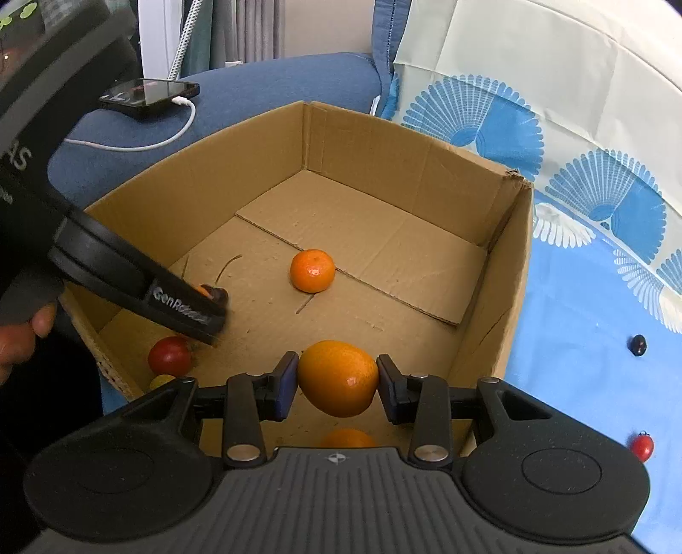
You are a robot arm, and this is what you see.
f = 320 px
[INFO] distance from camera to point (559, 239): 16 in
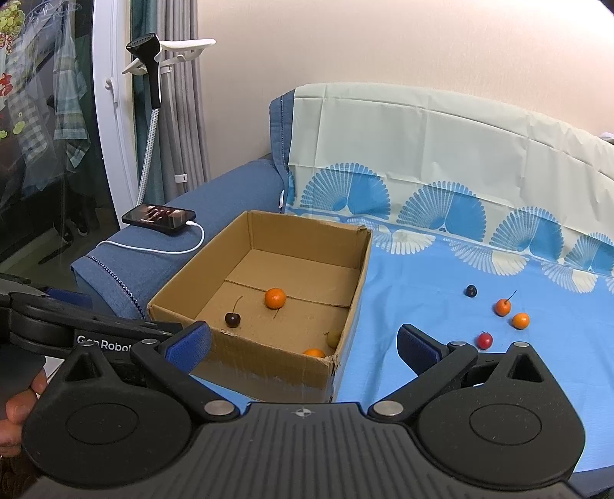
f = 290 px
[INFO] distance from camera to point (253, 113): 40 in
